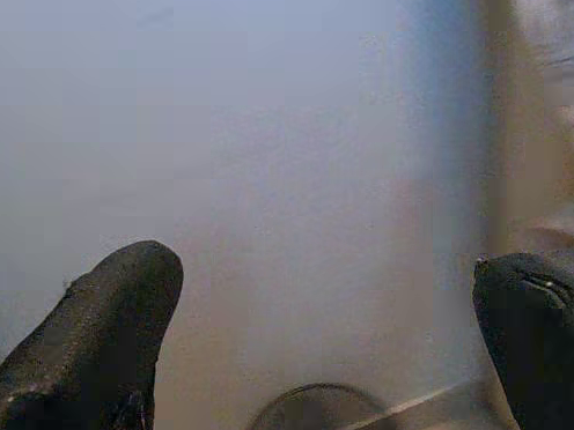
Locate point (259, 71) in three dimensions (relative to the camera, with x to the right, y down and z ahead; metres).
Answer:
(-0.030, -0.154, 0.509)

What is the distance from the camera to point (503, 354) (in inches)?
3.38

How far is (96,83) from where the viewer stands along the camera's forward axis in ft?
1.549

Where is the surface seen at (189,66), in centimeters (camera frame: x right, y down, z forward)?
(-10.1, -15.3, 48.7)

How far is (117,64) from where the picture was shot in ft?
1.538

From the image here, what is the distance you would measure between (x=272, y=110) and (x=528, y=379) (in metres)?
0.482

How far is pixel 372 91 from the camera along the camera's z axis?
553 millimetres

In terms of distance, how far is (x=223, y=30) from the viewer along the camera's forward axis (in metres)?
0.480

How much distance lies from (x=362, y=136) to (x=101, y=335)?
0.540 metres

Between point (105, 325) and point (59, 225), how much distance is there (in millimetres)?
514

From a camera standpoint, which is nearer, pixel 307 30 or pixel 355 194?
pixel 307 30

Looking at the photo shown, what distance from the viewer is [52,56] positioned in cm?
45.2

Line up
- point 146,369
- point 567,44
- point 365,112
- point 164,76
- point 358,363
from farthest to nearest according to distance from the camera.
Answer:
point 358,363, point 365,112, point 164,76, point 567,44, point 146,369

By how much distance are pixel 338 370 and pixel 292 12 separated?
1.801 feet

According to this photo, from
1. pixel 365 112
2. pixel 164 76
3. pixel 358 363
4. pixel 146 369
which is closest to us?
pixel 146 369

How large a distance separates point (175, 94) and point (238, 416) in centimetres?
53.2

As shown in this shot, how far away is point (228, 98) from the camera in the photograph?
1.686 ft

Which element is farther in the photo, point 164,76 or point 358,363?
point 358,363

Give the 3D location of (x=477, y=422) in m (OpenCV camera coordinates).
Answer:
(0.372, 0.407, 0.894)

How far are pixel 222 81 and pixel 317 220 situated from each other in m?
0.220

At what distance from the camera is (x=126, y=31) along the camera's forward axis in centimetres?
45.8

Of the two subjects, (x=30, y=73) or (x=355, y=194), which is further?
(x=355, y=194)

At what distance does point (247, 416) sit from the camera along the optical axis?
763mm
